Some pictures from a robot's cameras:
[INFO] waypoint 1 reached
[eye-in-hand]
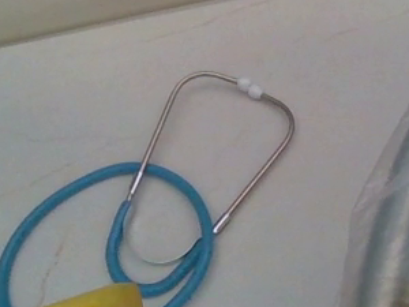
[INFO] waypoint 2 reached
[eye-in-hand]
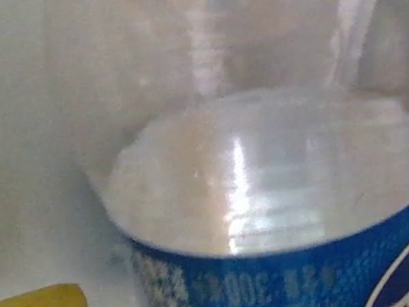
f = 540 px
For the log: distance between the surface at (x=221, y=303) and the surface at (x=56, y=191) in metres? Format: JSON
{"value_m": 0.046}
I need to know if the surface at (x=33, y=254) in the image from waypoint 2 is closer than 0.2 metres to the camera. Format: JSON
{"value": true}
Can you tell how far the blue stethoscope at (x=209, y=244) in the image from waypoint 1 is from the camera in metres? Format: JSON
{"value_m": 0.385}
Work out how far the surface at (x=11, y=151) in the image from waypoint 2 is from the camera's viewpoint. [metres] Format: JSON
{"value_m": 0.100}
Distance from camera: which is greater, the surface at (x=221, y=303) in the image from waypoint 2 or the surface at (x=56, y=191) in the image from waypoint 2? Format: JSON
{"value": "surface at (x=56, y=191) in the image from waypoint 2"}
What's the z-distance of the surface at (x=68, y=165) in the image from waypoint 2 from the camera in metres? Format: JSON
{"value_m": 0.107}
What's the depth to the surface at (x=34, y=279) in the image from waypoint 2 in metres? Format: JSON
{"value_m": 0.110}
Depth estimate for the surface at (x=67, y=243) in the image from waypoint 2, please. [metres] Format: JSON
{"value_m": 0.112}
